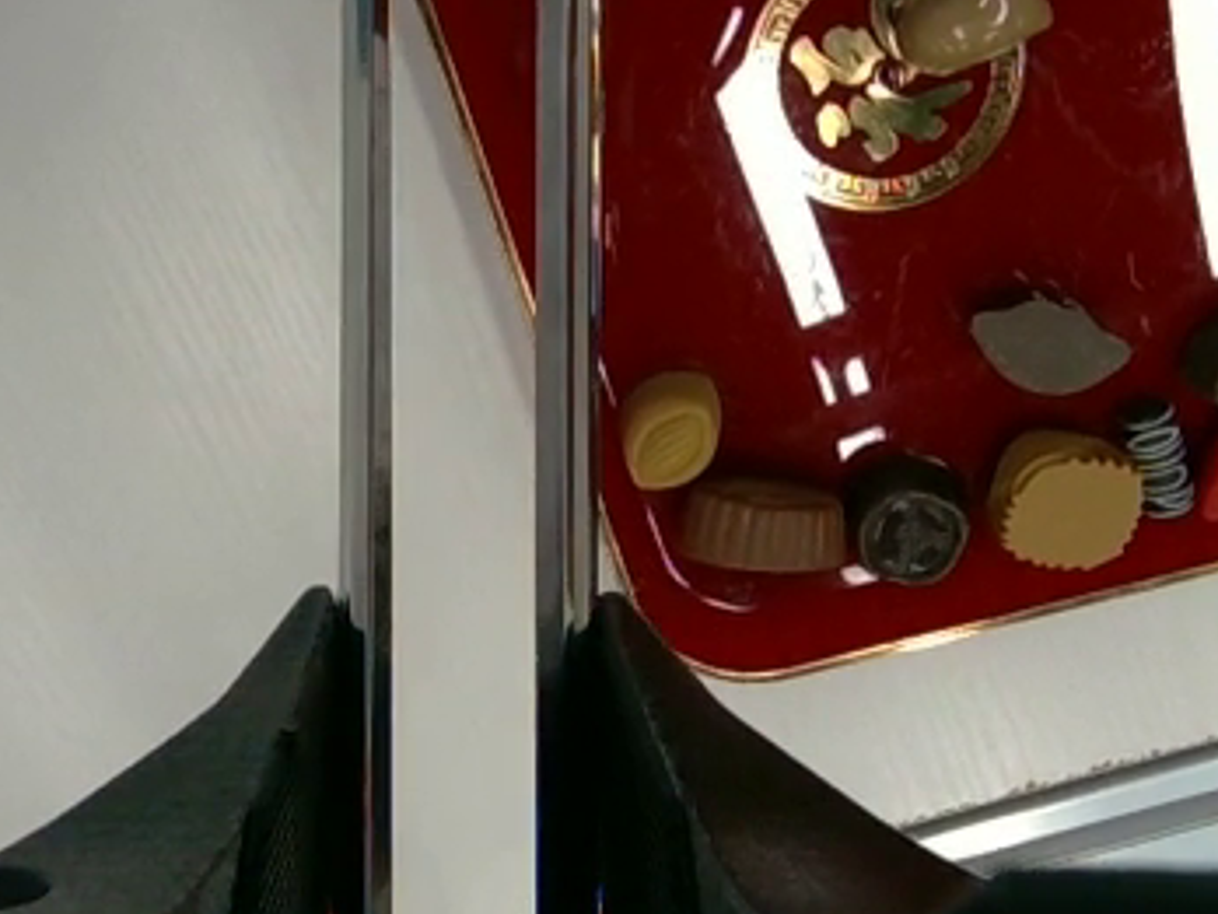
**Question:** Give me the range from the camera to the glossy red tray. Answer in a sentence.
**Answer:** Seen from the camera, the glossy red tray lies at a depth of 27.4 cm.

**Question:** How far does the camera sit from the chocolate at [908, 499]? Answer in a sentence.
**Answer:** The photo places the chocolate at [908, 499] at a depth of 29.4 cm.

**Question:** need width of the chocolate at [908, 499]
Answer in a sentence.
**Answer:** The width of the chocolate at [908, 499] is 2.5 cm.

